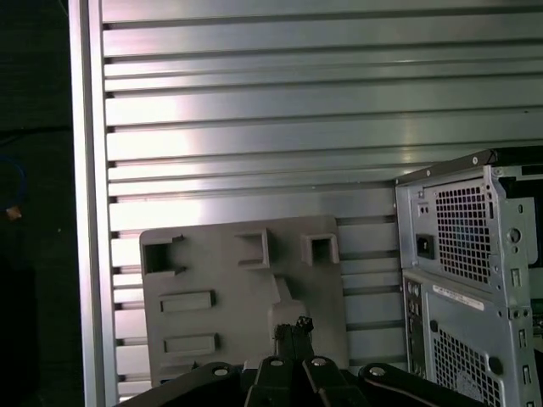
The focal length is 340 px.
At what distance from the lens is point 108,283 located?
37.1cm

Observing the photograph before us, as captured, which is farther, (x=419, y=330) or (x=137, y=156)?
(x=137, y=156)

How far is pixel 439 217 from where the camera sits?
309 millimetres

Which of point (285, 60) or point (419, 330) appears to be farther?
point (285, 60)

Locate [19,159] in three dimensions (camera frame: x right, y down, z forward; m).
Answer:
(-0.898, -0.173, 1.191)

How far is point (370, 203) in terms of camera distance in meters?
0.380

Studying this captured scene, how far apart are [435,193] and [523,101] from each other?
7.59 inches

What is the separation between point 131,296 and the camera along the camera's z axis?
0.372 metres

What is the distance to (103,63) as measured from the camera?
381 millimetres

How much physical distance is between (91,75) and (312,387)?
1.349 feet

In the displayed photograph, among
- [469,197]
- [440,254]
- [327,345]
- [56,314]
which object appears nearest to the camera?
[469,197]

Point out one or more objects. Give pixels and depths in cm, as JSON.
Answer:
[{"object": "grey tray", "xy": [230, 289], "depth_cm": 36.7}, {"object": "slatted metal table", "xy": [254, 110], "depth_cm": 38.1}]

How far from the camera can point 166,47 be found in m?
0.382

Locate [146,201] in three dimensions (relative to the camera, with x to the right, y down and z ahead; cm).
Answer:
(-13.9, -0.8, 37.6)

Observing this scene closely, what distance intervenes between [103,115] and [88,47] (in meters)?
0.084

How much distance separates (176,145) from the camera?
0.379 metres

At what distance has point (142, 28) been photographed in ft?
1.253

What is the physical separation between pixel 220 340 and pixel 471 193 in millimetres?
283
